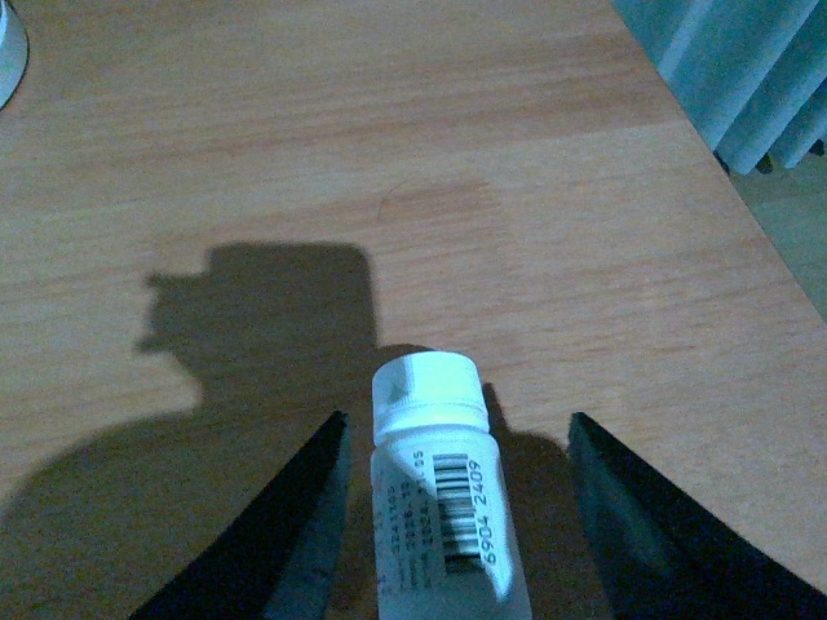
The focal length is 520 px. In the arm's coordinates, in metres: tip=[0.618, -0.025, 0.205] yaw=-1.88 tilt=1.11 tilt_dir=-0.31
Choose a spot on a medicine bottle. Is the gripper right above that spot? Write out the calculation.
Medicine bottle: at (433, 496)
Spot straight below the gripper: (453, 431)
Offset right in the image ≈ -0.004 m
Offset up in the image ≈ -0.012 m
Image right, in the arm's axes = (cos(yaw), sin(yaw)) = (cos(-1.88), sin(-1.88)) = (-0.304, -0.953)
Image up, in the arm's axes = (-sin(yaw), cos(yaw)) = (0.953, -0.304)
Move = offset right · image right + offset up · image up = -0.004 · (-0.304, -0.953) + (-0.012) · (0.953, -0.304) = (-0.010, 0.007) m
Target = tip + move = (0.618, -0.025) + (-0.010, 0.007) = (0.608, -0.018) m
Distance to move = √((-0.010)² + 0.007²) = 0.012 m
Lined up (within 0.02 m)? 0.012 < 0.02, so yes
